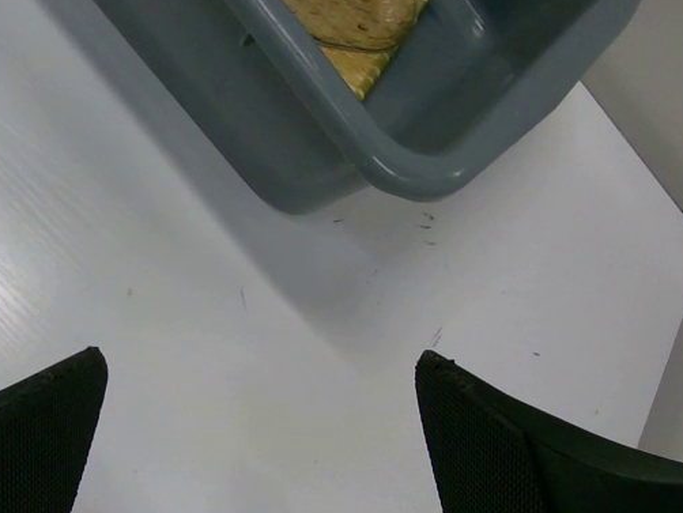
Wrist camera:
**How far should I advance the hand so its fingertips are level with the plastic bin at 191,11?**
~7.9 inches.

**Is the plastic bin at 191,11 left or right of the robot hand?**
Left.

